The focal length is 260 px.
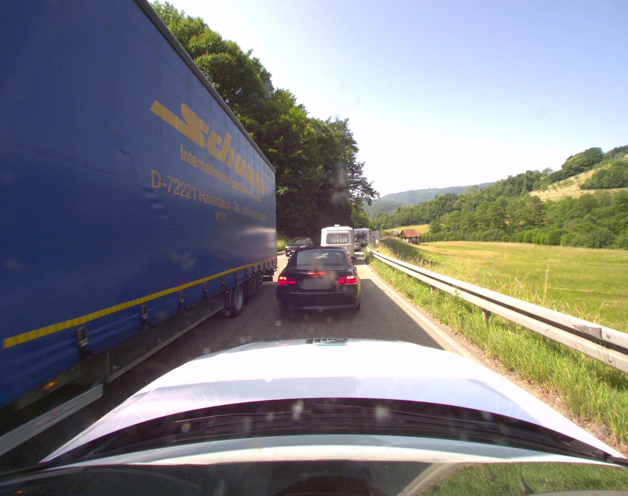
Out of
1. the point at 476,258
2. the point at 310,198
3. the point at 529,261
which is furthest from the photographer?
the point at 476,258

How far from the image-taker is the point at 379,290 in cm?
746

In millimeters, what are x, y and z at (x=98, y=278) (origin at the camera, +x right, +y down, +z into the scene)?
(-1702, 240, 2137)

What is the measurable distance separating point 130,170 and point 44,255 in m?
0.99

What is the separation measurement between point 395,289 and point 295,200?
3058 cm

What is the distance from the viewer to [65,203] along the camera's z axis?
1.87 metres

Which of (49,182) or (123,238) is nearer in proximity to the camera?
(49,182)

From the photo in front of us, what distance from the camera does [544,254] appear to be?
63135mm

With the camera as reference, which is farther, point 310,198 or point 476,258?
point 476,258

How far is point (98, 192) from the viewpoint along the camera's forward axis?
213 centimetres

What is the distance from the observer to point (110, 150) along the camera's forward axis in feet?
7.42

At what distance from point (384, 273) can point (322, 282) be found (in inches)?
204

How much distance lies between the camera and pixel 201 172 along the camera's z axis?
152 inches

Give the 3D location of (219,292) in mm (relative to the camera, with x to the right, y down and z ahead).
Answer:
(-1552, 726, 4390)

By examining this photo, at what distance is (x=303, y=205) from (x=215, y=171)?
1200 inches

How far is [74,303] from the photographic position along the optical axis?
6.37 feet

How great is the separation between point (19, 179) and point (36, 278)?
0.73 metres

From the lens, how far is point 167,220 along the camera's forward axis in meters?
3.02

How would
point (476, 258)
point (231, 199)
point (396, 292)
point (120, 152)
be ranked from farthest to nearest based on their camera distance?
point (476, 258), point (396, 292), point (231, 199), point (120, 152)

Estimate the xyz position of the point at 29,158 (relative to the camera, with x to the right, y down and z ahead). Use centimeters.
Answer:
(-200, -62, 189)

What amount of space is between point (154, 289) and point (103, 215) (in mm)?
900

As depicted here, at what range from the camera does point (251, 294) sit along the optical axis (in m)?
6.56

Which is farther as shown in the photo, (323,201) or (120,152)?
(323,201)
